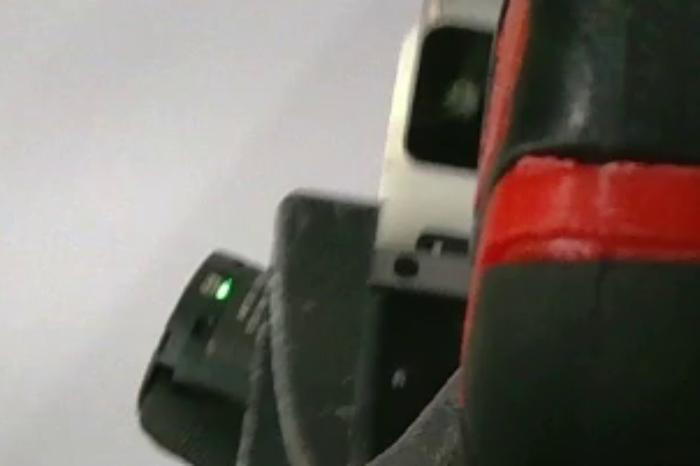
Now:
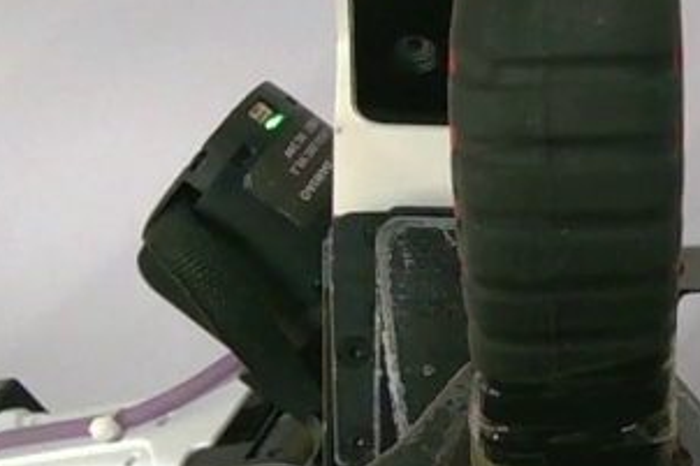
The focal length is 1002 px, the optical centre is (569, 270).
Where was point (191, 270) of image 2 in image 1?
moved
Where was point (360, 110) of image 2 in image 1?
moved
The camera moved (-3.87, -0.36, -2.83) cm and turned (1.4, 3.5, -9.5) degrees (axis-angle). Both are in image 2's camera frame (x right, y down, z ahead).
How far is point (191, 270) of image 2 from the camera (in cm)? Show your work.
Same point in image 1: it moved, so can't triangulate
Depth by eye ≈ 27.1 cm
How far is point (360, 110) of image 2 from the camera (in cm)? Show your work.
Same point in image 1: it moved, so can't triangulate
Depth by eye ≈ 21.1 cm
